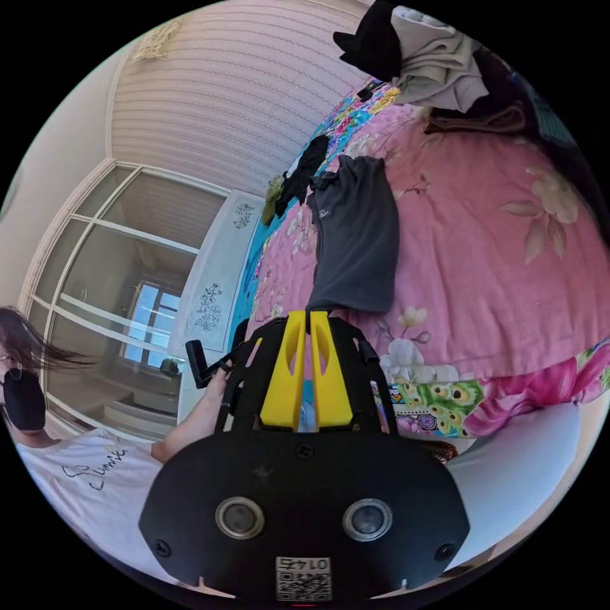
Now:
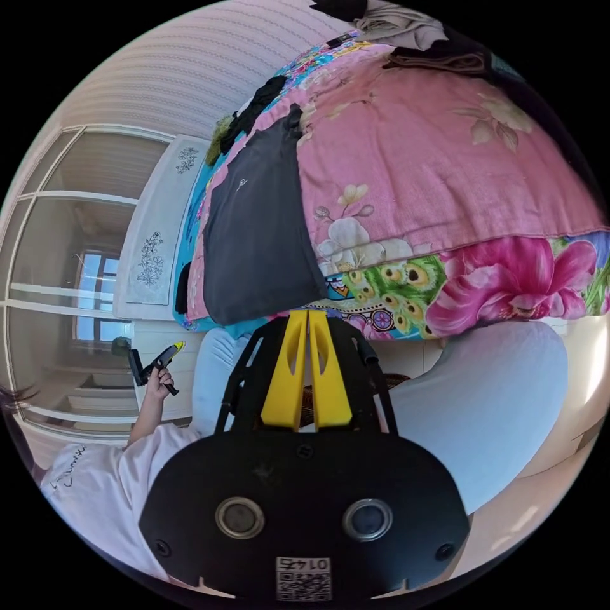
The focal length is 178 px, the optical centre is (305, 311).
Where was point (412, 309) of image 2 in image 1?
[453, 417]
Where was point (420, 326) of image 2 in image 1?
[458, 429]
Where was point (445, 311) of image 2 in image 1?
[479, 422]
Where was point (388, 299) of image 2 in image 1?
[434, 408]
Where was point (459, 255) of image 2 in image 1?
[496, 382]
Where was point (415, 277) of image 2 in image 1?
[458, 396]
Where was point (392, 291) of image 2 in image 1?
[438, 403]
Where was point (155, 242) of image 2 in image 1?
[214, 292]
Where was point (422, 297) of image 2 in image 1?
[462, 410]
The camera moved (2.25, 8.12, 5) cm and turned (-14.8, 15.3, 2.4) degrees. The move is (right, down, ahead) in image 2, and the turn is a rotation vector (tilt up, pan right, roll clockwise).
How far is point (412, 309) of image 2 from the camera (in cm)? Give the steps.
In image 1: (453, 417)
Lens distortion: too large to triangulate
Depth by eye ≈ 18.2 cm
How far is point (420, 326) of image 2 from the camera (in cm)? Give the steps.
In image 1: (458, 429)
Lens distortion: too large to triangulate
Depth by eye ≈ 18.3 cm
